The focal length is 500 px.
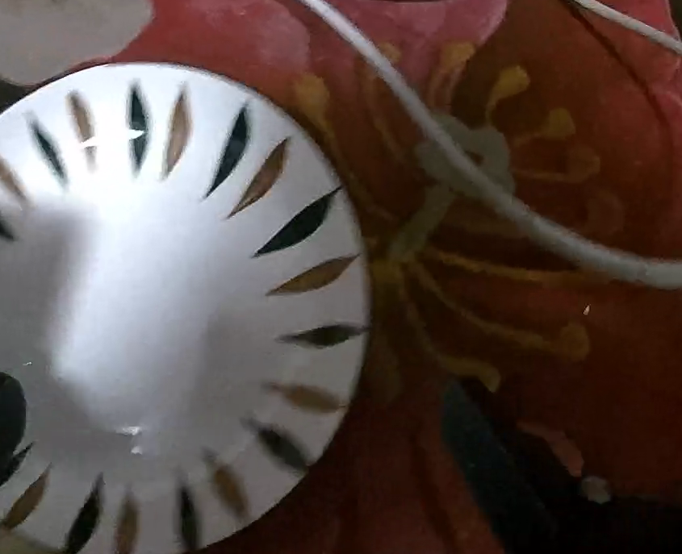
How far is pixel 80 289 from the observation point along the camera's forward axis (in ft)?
0.62

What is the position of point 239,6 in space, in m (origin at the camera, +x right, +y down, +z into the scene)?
(-0.047, -0.141, 0.225)

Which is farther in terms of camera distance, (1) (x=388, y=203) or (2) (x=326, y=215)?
(1) (x=388, y=203)

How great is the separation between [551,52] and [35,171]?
26.9 centimetres

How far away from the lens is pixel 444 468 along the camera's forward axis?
18.7 cm

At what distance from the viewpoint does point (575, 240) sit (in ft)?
0.46

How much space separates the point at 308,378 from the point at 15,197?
0.15 metres

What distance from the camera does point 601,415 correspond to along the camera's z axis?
19.3 cm

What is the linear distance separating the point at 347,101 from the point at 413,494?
0.17 metres

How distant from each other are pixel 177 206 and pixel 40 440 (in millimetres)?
117

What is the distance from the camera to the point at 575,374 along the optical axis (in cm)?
19.6

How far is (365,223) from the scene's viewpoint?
8.07 inches

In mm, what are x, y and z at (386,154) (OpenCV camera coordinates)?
(21, -53, 212)

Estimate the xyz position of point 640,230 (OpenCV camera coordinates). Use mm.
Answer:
(153, -20, 216)

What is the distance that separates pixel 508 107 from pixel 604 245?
0.261 ft

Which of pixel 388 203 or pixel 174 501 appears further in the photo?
pixel 388 203

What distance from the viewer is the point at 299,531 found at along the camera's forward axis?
179mm

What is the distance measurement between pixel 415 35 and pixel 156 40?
13.2cm

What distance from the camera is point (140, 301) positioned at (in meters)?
0.19

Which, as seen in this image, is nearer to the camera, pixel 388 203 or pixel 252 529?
pixel 252 529

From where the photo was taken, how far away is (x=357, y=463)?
18.6 centimetres
